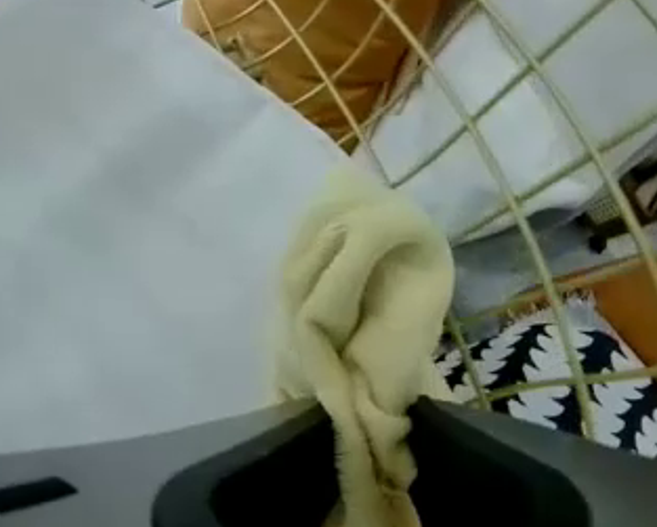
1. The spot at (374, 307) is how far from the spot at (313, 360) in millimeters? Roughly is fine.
26 mm
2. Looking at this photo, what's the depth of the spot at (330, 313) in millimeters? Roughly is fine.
100 mm
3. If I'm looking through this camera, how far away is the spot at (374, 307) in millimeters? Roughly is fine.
104 mm
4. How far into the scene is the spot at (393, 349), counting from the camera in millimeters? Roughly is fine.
101 mm
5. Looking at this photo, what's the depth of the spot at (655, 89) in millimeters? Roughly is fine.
138 mm
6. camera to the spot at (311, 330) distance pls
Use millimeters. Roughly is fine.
102 mm
